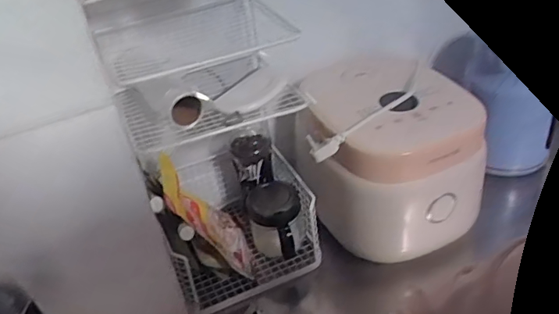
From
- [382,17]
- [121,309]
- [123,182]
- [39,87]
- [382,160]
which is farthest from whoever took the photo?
[382,17]

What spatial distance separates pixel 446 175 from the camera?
681 mm

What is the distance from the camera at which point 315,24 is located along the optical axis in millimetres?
889

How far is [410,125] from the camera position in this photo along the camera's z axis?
69.8cm

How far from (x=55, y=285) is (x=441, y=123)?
517 mm

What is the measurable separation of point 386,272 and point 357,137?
233mm

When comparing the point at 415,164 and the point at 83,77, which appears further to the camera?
the point at 415,164

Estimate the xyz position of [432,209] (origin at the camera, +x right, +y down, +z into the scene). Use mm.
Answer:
(210, 72, 708)

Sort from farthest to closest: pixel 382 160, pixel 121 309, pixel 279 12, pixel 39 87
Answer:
pixel 279 12 > pixel 382 160 > pixel 121 309 > pixel 39 87

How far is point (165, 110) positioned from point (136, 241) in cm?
16.1

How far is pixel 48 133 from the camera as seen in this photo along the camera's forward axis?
47.1 cm

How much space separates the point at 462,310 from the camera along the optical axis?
44.6 cm

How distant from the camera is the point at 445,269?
31.37 inches

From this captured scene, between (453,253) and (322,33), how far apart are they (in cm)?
43.0

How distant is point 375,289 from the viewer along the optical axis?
2.588 ft

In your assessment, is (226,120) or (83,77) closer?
(83,77)

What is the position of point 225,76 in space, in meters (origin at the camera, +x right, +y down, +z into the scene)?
(-0.080, -0.118, 0.763)

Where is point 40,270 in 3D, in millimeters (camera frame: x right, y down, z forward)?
(-249, 118, 540)

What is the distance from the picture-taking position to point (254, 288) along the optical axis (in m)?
0.760

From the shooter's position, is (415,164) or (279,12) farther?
(279,12)

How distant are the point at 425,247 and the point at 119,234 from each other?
1.388ft

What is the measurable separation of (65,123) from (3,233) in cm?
13.3

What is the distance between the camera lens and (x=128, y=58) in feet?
2.410
